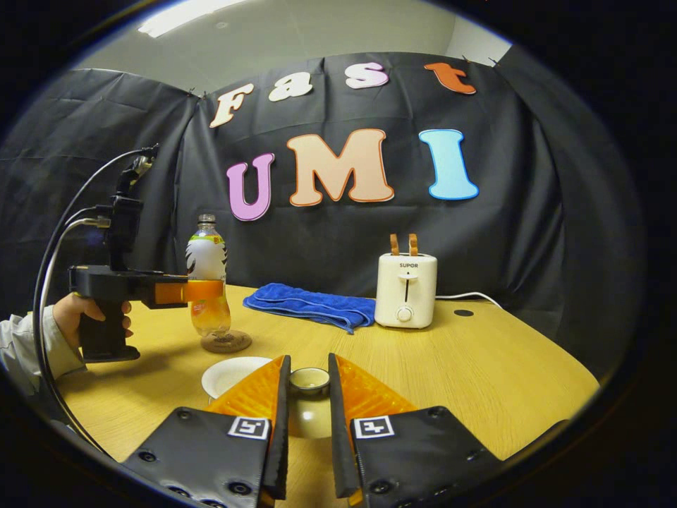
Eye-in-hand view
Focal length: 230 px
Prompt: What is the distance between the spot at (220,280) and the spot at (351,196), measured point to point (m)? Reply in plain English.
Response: It's about 0.615 metres.

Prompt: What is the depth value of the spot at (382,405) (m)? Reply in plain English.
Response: 0.079 metres from the camera.

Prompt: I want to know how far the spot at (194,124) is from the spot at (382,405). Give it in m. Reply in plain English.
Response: Close to 1.703 metres.

